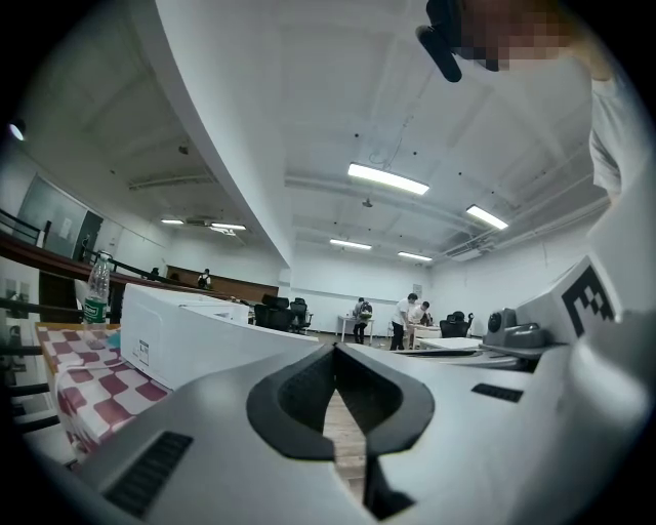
**If I'm looking through this camera, how far away is point (204, 243)? [meters] Just the number.**
4.69

**What's the z-distance of point (274, 276) from the camera? [meters] Just the number.**
5.09

**Point (270, 194) farther than point (264, 320) by? [meters] Just the number.**
0.64

**Point (449, 159) further away than point (333, 315)? Yes or no?**
No.

**Depth of point (237, 221) from the viewer? [meters] Just the number.**
4.44

**In the actual world, point (449, 159) is how far from point (264, 320)? [meters] Just the number.**
3.98

**Based on this photo, what's the distance between point (333, 315) and point (270, 194)? [meters] Just the number.**
4.20

